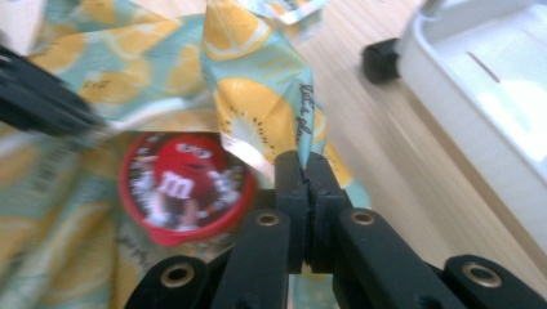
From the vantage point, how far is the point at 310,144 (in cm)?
10.1

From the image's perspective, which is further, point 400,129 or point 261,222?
point 400,129

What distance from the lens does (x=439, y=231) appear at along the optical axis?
207 millimetres

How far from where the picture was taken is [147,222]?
12.8 cm

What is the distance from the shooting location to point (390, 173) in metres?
0.22

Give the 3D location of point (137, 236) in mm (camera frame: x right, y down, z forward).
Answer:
(-90, 55, 185)

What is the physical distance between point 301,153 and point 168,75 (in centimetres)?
9.7

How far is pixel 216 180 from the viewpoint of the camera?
5.33 inches

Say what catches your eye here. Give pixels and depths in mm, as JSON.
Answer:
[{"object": "bag", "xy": [258, 83], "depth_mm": 117}, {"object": "tin", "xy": [185, 187], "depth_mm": 133}, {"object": "cart", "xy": [477, 76], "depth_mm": 220}]

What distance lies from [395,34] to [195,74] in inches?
8.99

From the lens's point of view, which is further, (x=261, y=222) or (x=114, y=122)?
(x=114, y=122)

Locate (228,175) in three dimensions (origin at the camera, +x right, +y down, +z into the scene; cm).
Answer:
(-2.1, 1.0, 13.7)

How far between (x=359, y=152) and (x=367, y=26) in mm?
146

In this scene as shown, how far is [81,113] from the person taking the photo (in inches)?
5.14

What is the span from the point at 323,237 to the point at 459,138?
158 mm

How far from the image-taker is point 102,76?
15.7 centimetres

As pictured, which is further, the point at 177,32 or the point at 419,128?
the point at 419,128

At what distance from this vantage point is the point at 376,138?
0.776 ft
